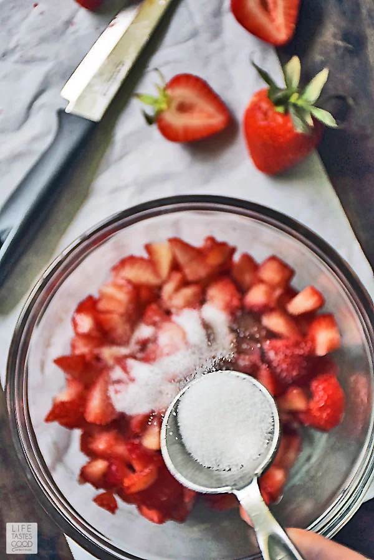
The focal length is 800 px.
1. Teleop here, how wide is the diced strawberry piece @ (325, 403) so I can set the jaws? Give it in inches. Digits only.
0.6
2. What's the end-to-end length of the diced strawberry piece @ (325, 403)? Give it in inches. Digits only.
0.9
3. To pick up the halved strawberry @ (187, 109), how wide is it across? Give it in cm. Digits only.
3.0
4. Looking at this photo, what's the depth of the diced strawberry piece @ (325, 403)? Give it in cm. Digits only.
32.7
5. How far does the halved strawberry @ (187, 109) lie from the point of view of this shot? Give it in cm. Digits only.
34.8
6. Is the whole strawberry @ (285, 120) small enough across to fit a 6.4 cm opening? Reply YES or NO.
YES
